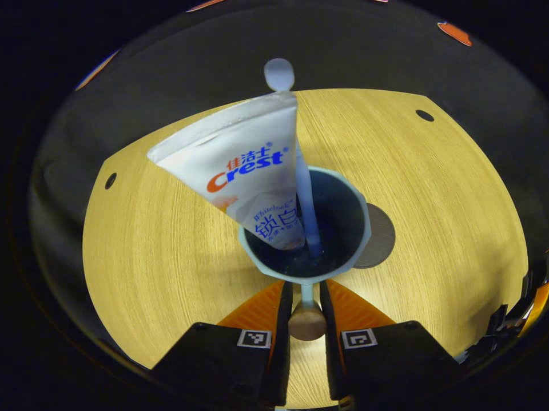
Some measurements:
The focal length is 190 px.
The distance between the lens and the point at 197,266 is 24.5 cm.
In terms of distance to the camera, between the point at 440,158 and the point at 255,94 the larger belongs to the point at 255,94.
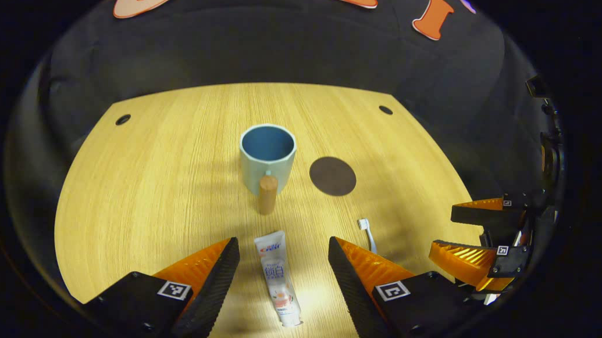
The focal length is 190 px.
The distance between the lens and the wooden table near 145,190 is 21.8 cm.
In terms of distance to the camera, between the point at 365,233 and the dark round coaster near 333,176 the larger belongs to the dark round coaster near 333,176.
